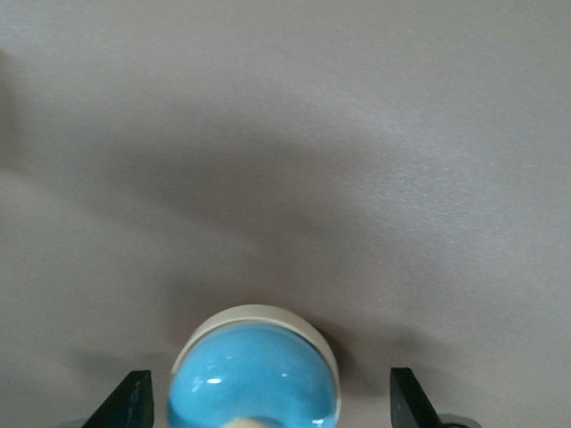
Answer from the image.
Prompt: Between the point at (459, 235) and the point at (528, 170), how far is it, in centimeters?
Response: I'd say 3.3 cm.

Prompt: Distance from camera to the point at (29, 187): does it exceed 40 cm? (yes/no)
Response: No

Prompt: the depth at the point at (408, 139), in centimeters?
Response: The depth is 14.2 cm.

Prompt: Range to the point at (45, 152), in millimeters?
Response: I'd estimate 151 mm.

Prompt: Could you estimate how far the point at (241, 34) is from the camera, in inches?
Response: I'd estimate 5.6 in.

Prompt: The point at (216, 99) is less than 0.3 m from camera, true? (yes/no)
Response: Yes

